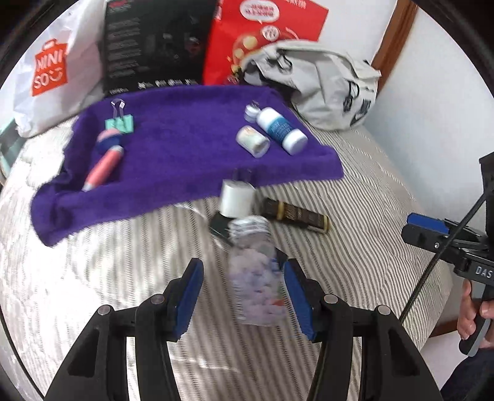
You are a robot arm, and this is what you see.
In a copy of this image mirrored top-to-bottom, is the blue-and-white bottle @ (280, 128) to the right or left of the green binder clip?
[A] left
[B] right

[B]

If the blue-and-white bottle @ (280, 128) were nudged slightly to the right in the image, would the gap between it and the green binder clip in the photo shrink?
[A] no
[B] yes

[A]

